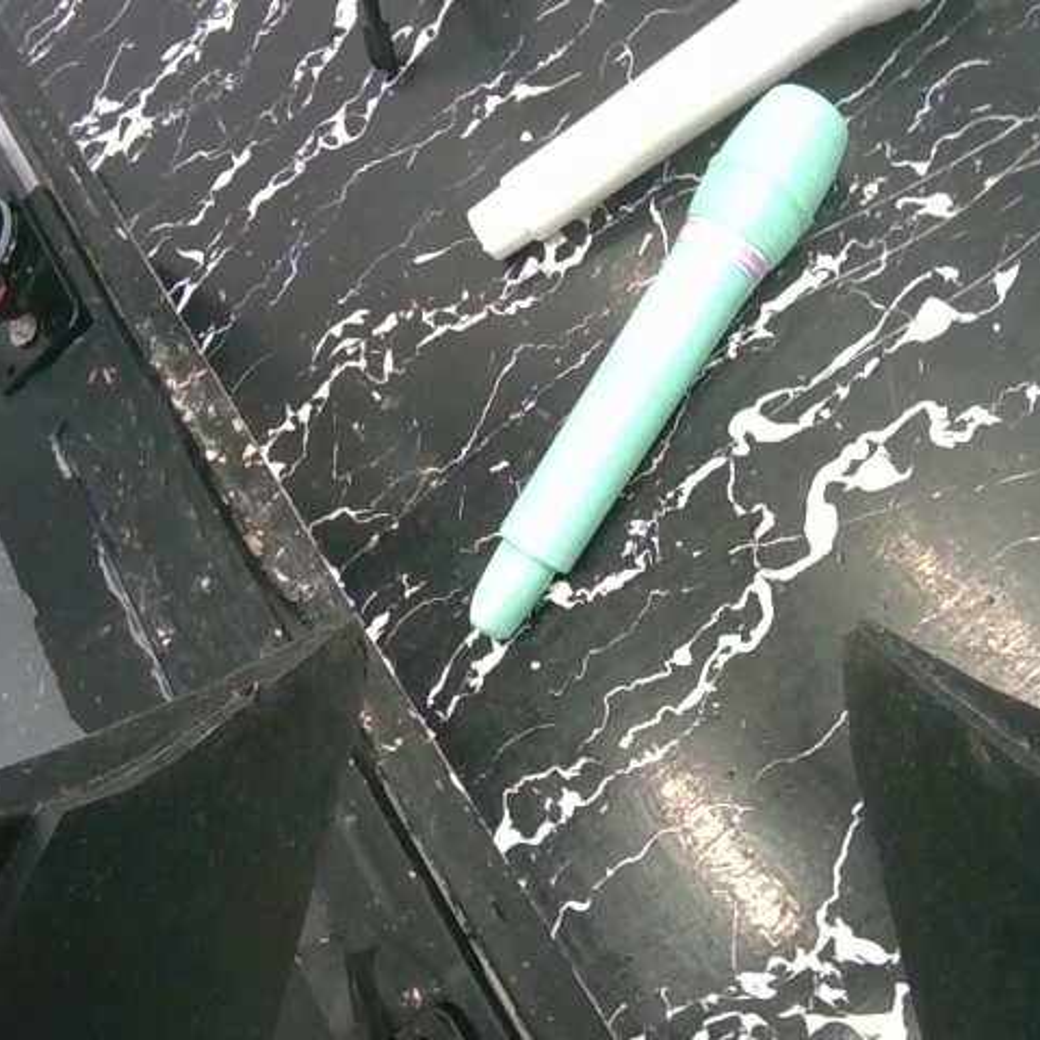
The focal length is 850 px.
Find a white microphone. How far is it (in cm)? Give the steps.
Location: (759, 42)
Edge pixels: (666, 57), (709, 127)
Apparent span = sqrt((709 - 666)^2 + (127 - 57)^2) = 82 px
True span ≈ 3.4 cm
Depth = focal length * true span / apparent span = 850 * 3.4 / 82 = 35.2 cm
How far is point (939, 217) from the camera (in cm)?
32.4
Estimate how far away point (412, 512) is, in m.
0.374
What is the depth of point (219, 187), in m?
0.467
